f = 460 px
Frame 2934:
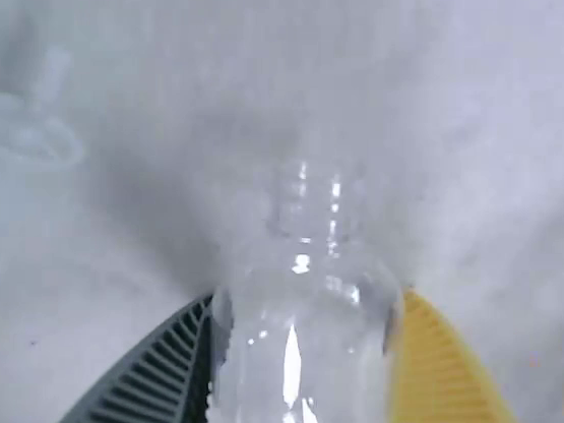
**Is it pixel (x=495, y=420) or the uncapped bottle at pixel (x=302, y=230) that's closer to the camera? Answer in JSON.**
{"value": "pixel (x=495, y=420)"}

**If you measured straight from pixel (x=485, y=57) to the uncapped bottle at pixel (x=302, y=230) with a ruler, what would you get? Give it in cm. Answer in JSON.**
{"value_cm": 5.7}

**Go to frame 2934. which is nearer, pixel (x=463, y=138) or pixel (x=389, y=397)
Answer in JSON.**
{"value": "pixel (x=389, y=397)"}

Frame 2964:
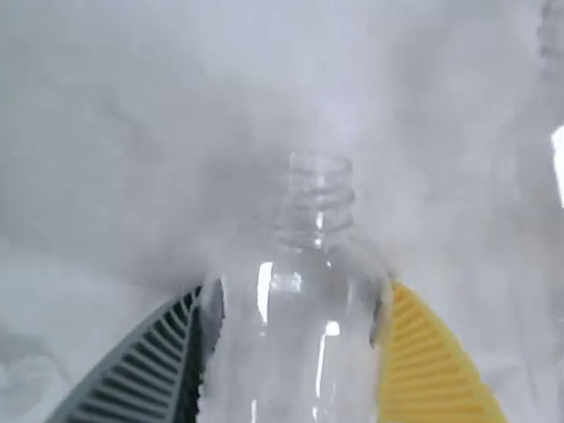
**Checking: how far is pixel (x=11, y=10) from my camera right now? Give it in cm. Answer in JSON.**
{"value_cm": 8.6}

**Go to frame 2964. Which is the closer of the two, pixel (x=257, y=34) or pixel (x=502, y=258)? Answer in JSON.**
{"value": "pixel (x=257, y=34)"}

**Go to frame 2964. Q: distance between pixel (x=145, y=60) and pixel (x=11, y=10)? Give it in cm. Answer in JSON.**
{"value_cm": 2.5}

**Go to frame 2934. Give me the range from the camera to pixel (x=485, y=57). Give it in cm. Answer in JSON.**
{"value_cm": 10.5}

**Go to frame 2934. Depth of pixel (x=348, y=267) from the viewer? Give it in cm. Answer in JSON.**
{"value_cm": 11.7}

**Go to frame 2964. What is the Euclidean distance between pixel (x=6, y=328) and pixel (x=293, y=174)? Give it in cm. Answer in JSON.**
{"value_cm": 8.9}

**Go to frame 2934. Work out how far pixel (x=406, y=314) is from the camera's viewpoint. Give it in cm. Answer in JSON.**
{"value_cm": 11.3}

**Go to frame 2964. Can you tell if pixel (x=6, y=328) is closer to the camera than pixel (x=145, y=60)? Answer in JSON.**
{"value": false}

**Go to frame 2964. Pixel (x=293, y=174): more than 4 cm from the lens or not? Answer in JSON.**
{"value": true}

